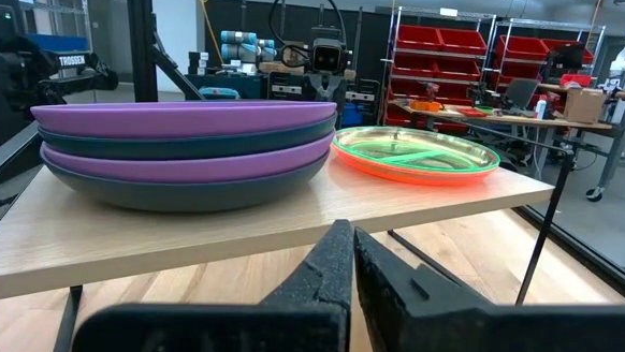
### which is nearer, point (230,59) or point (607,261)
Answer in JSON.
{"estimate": "point (607,261)"}

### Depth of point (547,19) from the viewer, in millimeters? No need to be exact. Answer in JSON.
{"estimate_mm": 4374}

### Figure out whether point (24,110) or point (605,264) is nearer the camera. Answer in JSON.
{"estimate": "point (605,264)"}

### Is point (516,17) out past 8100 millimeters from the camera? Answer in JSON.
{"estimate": false}

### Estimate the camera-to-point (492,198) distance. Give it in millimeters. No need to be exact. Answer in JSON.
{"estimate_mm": 261}

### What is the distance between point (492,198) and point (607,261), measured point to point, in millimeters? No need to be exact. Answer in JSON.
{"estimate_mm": 313}

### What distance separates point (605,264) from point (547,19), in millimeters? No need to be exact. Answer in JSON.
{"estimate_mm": 5186}

